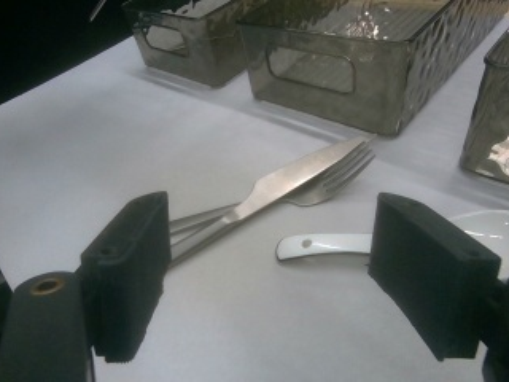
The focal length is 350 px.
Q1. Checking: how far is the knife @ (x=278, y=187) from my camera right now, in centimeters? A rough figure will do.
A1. 25 cm

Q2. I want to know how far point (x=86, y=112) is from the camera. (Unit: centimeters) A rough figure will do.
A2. 40 cm

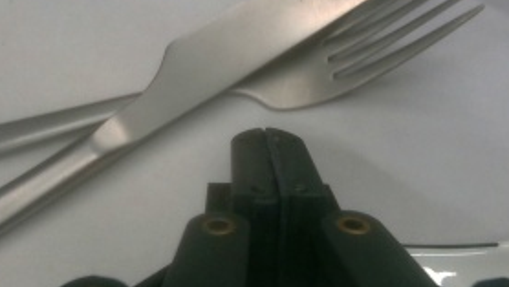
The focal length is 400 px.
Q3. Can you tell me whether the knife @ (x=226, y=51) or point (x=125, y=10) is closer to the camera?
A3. the knife @ (x=226, y=51)

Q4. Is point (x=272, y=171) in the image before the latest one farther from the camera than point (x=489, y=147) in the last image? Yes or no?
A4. yes

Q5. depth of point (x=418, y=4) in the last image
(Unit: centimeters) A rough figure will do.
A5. 12 cm

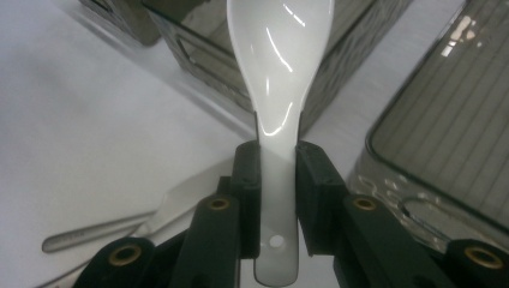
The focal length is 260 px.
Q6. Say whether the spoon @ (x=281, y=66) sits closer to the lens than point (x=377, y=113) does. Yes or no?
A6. yes

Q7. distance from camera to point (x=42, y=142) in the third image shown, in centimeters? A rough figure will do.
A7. 26 cm

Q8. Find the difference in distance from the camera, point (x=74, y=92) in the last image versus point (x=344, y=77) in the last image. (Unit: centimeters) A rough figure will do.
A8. 6 cm

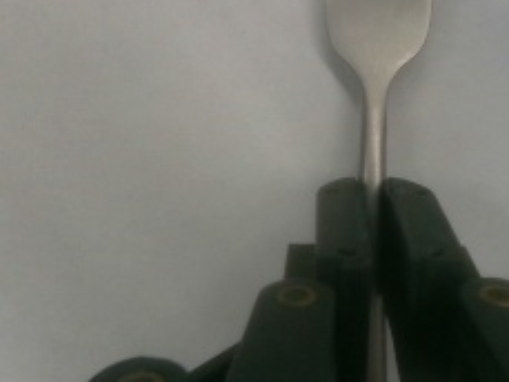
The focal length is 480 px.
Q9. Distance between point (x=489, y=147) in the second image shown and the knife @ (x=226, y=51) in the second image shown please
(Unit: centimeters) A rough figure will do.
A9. 8 cm

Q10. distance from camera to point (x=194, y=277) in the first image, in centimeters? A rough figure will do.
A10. 21 cm

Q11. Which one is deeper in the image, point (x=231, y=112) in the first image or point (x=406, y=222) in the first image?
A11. point (x=231, y=112) in the first image

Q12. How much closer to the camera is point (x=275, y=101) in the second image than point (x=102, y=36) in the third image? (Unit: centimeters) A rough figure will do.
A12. 18 cm

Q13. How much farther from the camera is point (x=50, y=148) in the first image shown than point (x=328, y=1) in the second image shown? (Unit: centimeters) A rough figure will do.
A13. 24 cm

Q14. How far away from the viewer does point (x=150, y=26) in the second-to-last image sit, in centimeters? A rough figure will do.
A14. 27 cm

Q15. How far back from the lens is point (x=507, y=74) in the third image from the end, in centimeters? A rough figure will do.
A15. 12 cm

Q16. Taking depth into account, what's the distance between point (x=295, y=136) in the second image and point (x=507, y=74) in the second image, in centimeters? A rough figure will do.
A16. 6 cm

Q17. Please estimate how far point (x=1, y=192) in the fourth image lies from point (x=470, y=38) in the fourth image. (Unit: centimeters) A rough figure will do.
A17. 12 cm

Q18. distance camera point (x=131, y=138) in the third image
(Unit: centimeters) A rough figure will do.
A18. 24 cm

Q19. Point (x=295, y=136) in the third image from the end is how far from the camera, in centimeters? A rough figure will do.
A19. 12 cm

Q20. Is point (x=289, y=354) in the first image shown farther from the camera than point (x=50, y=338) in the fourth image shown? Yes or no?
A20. yes

